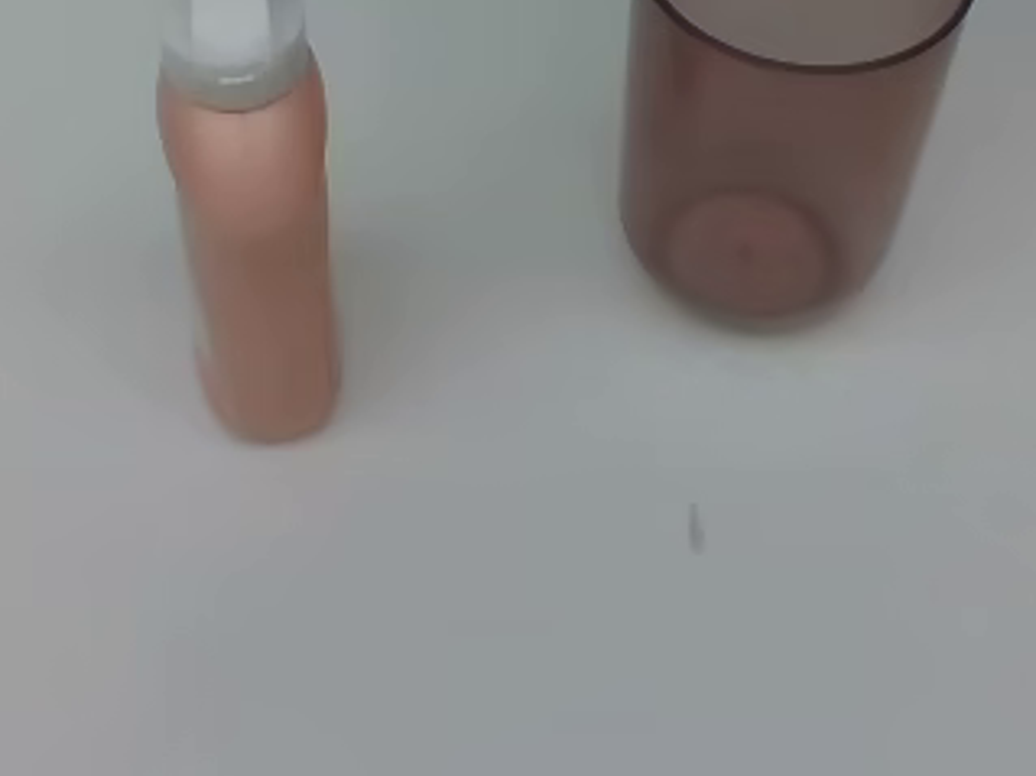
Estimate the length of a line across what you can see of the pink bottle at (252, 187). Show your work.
Physical size ≈ 2.9 cm
Opposite edges: (178, 195), (326, 180)
Apparent size = √((326 − 178)² + (195 − 180)²) = 149 px
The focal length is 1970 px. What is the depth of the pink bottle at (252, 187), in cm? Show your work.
Distance from the camera = focal length × physical size ÷ apparent size = 1970 × 2.9 ÷ 149 = 38.3 cm
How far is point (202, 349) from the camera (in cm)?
42.6
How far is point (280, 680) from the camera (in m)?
0.404
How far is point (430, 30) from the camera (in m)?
0.524
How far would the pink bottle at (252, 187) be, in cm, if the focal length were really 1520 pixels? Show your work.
Distance from the camera = focal length × physical size ÷ apparent size = 1520 × 2.9 ÷ 149 = 29.6 cm
